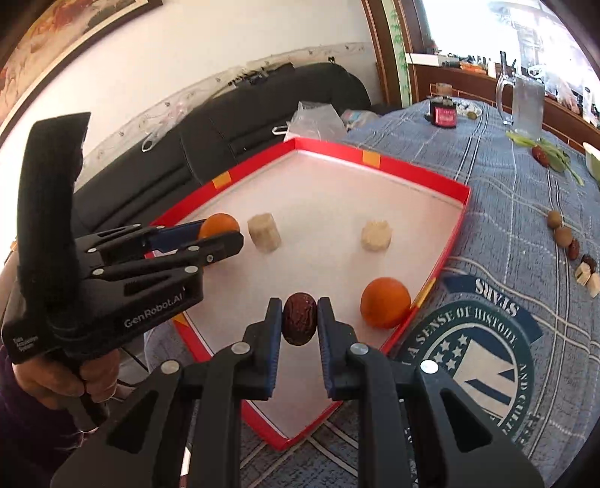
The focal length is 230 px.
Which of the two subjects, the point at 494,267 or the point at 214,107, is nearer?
the point at 494,267

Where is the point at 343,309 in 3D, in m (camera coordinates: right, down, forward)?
(0.032, 0.043, 0.153)

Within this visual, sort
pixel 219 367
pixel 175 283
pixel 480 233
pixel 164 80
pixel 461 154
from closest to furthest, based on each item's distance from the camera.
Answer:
pixel 219 367
pixel 175 283
pixel 480 233
pixel 461 154
pixel 164 80

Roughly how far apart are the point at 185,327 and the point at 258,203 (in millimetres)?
159

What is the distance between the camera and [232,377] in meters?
0.061

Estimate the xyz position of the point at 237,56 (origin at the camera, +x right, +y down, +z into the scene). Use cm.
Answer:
(-31.9, -102.5, 88.6)

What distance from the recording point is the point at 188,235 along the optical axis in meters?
0.170

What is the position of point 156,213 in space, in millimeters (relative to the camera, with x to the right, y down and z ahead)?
(-615, -148, 862)

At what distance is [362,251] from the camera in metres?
0.184

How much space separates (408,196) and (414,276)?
0.330ft

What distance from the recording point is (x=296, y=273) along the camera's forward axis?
18.1cm

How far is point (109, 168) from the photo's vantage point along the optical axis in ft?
2.476

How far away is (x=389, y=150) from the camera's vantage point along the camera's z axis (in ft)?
0.994

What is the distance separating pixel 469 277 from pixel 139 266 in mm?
220

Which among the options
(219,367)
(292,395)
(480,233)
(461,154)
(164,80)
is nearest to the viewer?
(219,367)

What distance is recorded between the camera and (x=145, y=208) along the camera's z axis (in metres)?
0.857

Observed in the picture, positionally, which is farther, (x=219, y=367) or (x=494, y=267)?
(x=494, y=267)

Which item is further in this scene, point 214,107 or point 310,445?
point 214,107

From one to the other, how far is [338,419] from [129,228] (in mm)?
208

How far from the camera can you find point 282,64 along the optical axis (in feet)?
3.292

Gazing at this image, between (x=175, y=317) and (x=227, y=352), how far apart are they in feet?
0.321

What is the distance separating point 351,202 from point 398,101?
4.903 ft

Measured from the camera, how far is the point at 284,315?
113mm
